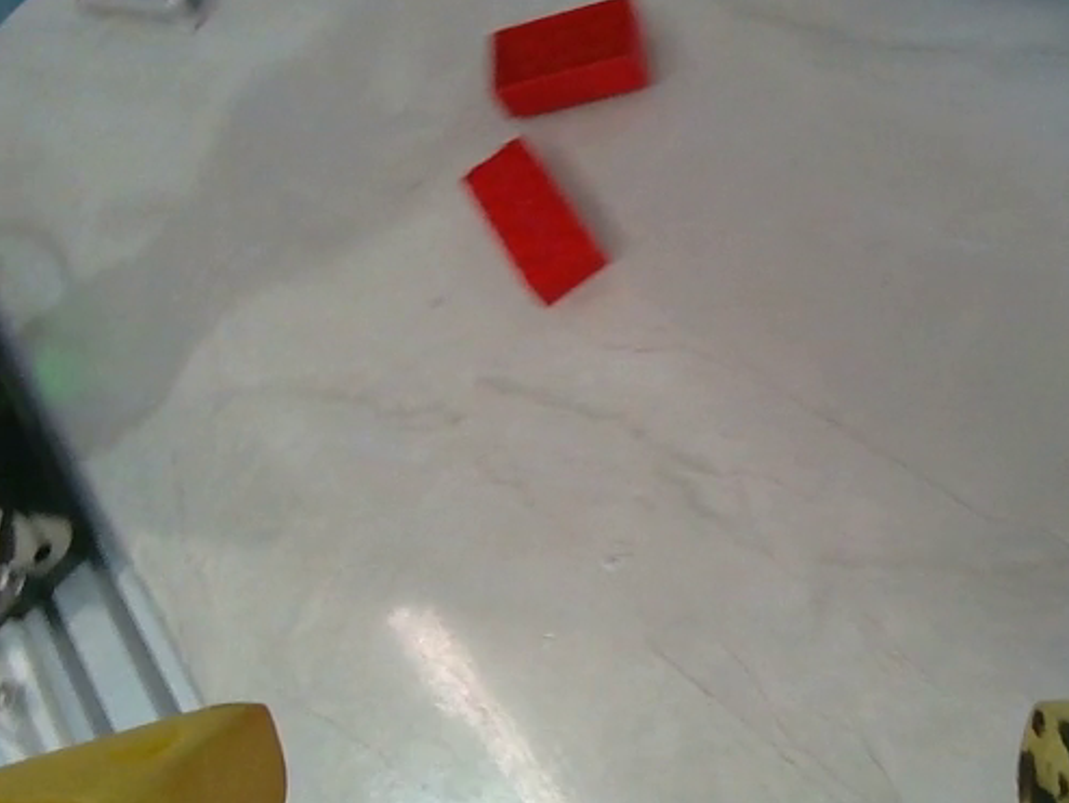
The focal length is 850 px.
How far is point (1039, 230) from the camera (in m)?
0.29
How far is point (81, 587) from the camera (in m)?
0.37
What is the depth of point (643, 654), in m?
0.29
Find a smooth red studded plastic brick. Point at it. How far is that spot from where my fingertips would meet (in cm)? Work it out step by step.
Where the fingertips would meet: pixel (650, 750), depth ≈ 9.3 cm
Smooth red studded plastic brick: pixel (576, 57), depth ≈ 34.5 cm
Ahead = object depth - fingertip depth = 34.5 - 9.3 = 25.2 cm
Right of the fingertips ≈ -2.6 cm
Down from the fingertips ≈ -18.6 cm
Straight-line distance = √(ahead² + right² + down²) = √(25.2² + (-2.6)² + (-18.6)²) = 31.4 cm
